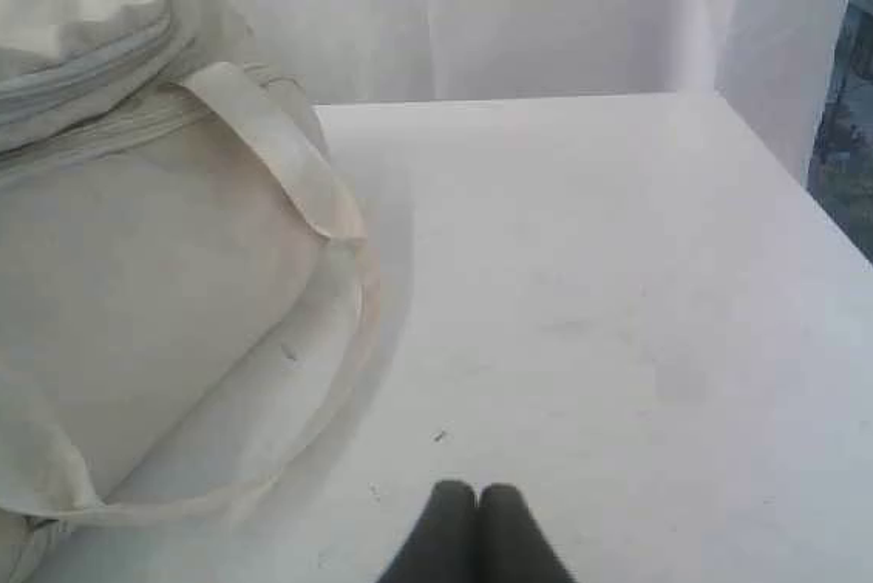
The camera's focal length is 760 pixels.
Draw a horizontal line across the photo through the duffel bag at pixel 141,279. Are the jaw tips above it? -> No.
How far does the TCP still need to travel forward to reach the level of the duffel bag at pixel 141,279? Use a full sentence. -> The fingertips would come level with the duffel bag at pixel 141,279 after a forward move of 225 millimeters.
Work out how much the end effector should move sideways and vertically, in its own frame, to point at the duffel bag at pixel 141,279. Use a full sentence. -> Aligning the claw with the duffel bag at pixel 141,279 in gripper coordinates takes 144 millimeters left and 20 millimeters down.
